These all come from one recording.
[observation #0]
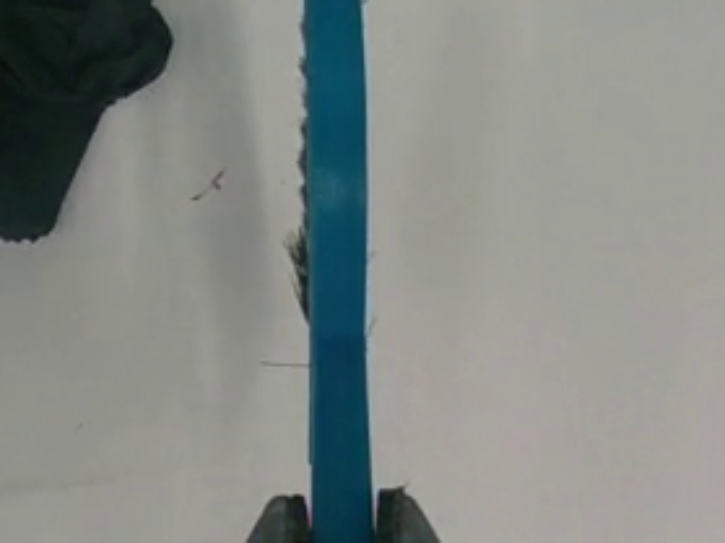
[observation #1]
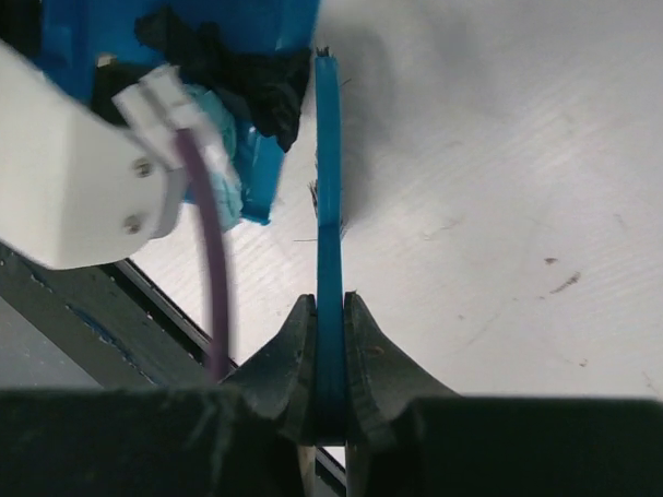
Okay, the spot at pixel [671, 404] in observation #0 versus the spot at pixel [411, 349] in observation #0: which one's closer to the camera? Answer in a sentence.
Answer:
Of the spot at pixel [671, 404] in observation #0 and the spot at pixel [411, 349] in observation #0, the shallower in depth is the spot at pixel [411, 349] in observation #0.
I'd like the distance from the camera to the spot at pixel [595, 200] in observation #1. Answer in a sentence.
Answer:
The distance from the camera to the spot at pixel [595, 200] in observation #1 comes out to 8.2 inches.
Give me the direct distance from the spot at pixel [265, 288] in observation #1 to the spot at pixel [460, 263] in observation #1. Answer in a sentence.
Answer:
Measured point to point, the spot at pixel [265, 288] in observation #1 and the spot at pixel [460, 263] in observation #1 are 4.9 inches apart.
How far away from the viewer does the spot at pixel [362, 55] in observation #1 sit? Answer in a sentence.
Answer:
The spot at pixel [362, 55] in observation #1 appears at a camera distance of 8.1 inches.
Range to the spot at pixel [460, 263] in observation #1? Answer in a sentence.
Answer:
Looking through the camera, the spot at pixel [460, 263] in observation #1 is about 9.8 inches away.
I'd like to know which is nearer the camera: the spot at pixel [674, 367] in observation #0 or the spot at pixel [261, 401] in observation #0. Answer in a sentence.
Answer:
Between the spot at pixel [674, 367] in observation #0 and the spot at pixel [261, 401] in observation #0, the one more in the foreground is the spot at pixel [261, 401] in observation #0.
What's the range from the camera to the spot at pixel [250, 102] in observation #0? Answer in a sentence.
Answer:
From where the picture was taken, the spot at pixel [250, 102] in observation #0 is about 12.1 inches away.
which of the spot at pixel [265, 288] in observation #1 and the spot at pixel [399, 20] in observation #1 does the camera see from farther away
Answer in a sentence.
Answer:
Of the spot at pixel [265, 288] in observation #1 and the spot at pixel [399, 20] in observation #1, the one farther from the camera is the spot at pixel [265, 288] in observation #1.
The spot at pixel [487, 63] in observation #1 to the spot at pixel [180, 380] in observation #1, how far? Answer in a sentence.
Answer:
The straight-line distance between the spot at pixel [487, 63] in observation #1 and the spot at pixel [180, 380] in observation #1 is 13.2 inches.
